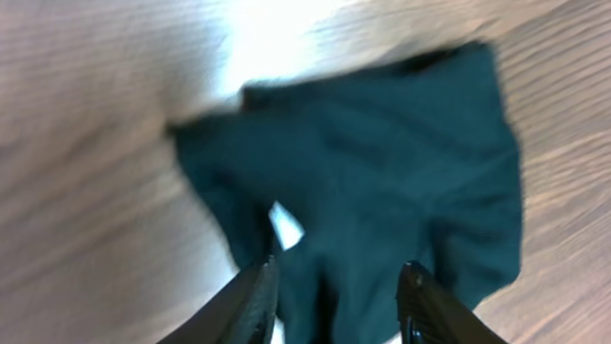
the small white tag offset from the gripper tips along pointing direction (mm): 112
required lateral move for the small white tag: left
